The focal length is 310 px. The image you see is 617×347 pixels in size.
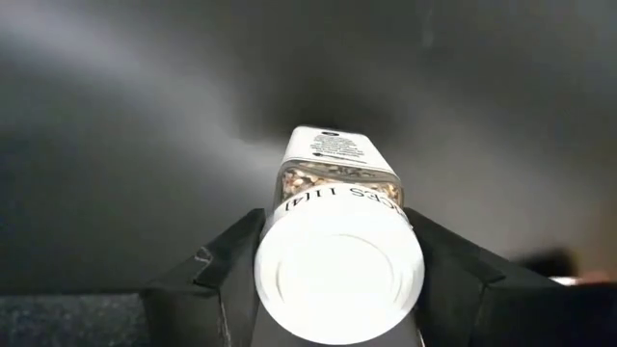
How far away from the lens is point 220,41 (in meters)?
0.206

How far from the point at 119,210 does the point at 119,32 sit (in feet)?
0.424

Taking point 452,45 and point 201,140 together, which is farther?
point 201,140

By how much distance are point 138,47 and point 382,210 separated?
20.9 cm

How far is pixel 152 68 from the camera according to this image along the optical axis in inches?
8.39

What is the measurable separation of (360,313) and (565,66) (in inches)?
8.33

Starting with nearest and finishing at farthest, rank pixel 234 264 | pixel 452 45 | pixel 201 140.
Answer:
pixel 234 264
pixel 452 45
pixel 201 140

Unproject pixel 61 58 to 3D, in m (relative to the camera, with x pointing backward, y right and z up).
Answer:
(-0.216, -0.170, 0.079)

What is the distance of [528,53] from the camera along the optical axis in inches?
7.64

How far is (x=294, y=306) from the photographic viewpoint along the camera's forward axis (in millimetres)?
84

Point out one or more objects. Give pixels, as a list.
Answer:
- clear jar (336,178)

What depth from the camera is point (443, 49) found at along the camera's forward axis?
0.647ft

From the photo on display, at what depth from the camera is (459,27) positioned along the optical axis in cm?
19.4

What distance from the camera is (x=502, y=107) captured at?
203 mm

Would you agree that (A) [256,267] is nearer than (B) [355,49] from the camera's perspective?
Yes

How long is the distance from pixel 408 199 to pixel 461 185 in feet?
0.122

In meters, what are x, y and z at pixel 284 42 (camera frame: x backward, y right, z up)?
(-0.203, -0.014, 0.084)

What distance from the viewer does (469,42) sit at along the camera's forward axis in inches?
7.69
